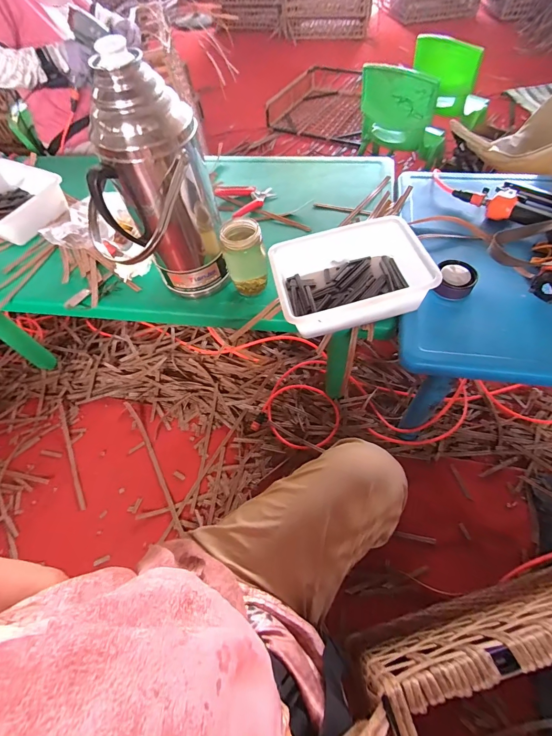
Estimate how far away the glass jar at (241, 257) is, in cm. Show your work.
Opposite edges: (235, 219), (254, 296)
Actual size parallel to the image plane ≈ 15.6 cm
Size in the image = √((254 - 235)² + (296 - 219)²) = 79 px
Focal length ≈ 340 px
Depth = focal length × actual size / size in the image = 340 × 15.6 / 79 = 67.1 cm
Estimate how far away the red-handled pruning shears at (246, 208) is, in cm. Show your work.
Opposite edges: (214, 195), (275, 195)
Actual size parallel to the image plane ≈ 15.9 cm
Size in the image = 275 - 214 = 61 px
Depth = focal length × actual size / size in the image = 340 × 15.9 / 61 = 88.6 cm
